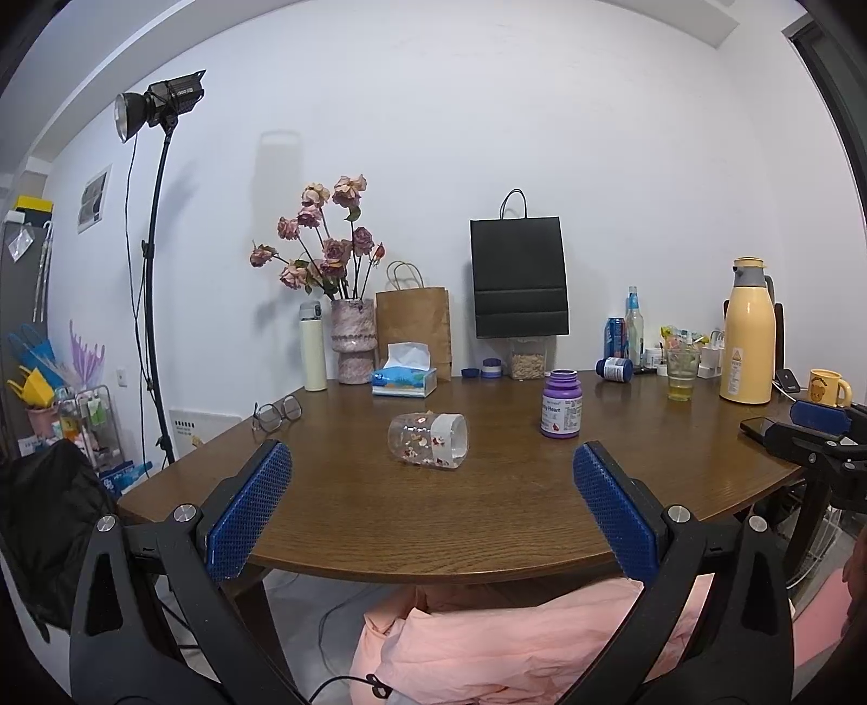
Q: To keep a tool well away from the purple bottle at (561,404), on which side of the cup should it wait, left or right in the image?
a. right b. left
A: b
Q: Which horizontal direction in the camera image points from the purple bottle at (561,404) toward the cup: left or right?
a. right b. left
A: b
